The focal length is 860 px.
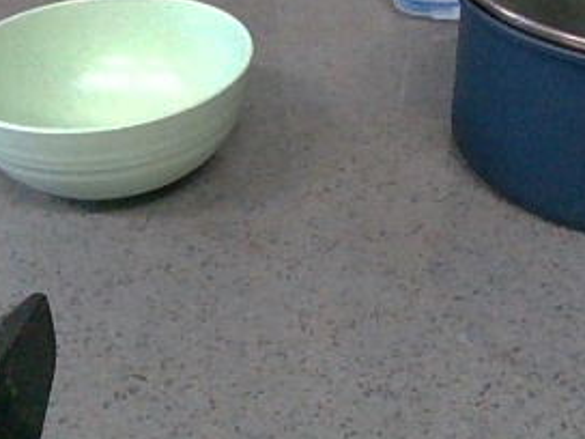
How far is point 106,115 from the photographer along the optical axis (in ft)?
1.42

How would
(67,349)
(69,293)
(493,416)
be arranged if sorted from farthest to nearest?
1. (69,293)
2. (67,349)
3. (493,416)

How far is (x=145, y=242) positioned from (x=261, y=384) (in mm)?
93

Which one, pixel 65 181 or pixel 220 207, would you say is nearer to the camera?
pixel 65 181

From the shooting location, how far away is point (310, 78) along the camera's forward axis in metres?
0.47

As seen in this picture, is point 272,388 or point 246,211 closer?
point 272,388

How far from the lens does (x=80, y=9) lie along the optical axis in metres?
0.43

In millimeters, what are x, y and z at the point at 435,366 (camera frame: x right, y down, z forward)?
(50, 51, 303)

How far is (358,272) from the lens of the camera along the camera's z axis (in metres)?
0.34

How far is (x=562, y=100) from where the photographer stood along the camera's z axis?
0.33m

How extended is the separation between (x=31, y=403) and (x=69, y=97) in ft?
1.16

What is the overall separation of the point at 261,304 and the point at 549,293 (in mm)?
111

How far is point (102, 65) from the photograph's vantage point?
435mm

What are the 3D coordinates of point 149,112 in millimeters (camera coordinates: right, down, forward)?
(-72, -54, 433)

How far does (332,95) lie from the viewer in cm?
45.9

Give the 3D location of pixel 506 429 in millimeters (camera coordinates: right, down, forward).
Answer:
(69, 67, 281)

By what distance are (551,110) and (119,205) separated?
0.19 metres

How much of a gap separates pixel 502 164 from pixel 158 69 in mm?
180

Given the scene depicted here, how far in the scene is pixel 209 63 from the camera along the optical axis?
418mm

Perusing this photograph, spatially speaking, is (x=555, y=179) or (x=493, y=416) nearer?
(x=493, y=416)

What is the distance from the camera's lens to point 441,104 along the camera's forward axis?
1.471 ft

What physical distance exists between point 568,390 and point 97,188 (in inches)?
7.72

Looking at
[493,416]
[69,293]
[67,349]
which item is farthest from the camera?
[69,293]
